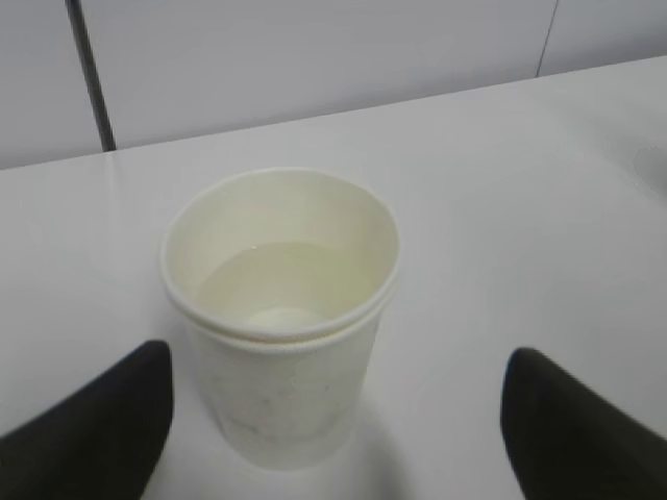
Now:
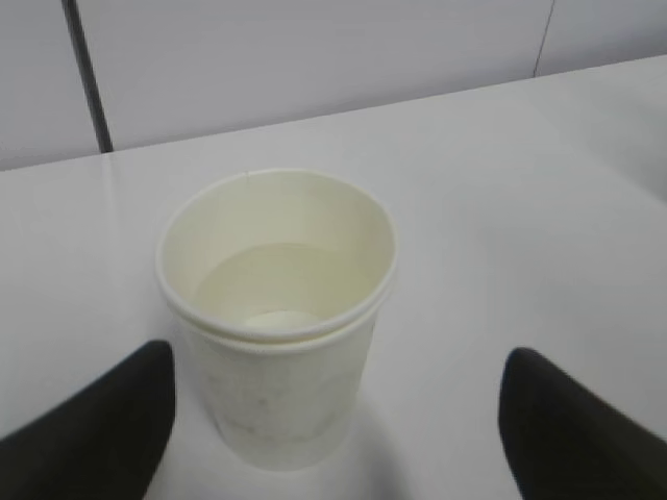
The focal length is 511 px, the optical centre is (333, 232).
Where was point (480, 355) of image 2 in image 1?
[483, 355]
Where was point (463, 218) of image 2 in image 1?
[465, 218]
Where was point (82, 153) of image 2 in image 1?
[84, 151]
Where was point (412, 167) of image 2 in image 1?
[414, 166]
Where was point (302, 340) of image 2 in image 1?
[307, 339]
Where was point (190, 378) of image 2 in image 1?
[192, 377]
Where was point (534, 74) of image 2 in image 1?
[536, 74]
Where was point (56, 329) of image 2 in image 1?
[59, 328]
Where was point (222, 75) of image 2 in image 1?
[224, 74]
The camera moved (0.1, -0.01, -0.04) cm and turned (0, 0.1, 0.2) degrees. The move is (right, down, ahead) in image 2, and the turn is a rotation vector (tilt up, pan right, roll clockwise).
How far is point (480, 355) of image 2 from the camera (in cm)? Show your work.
Match in image 1: (483, 355)
Lens distortion: small
Corrected for the turn = (483, 355) rotated by (0, -0.1, -0.2) degrees = (482, 354)
Shift in x = 482 - 480 = 2 px, too small to triangulate
Depth ≈ 22.2 cm
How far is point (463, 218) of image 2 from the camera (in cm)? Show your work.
Match in image 1: (465, 218)
Lens distortion: small
Corrected for the turn = (465, 218) rotated by (0, -0.1, -0.2) degrees = (464, 218)
Shift in x = 464 - 463 = 1 px, too small to triangulate
Depth ≈ 30.2 cm
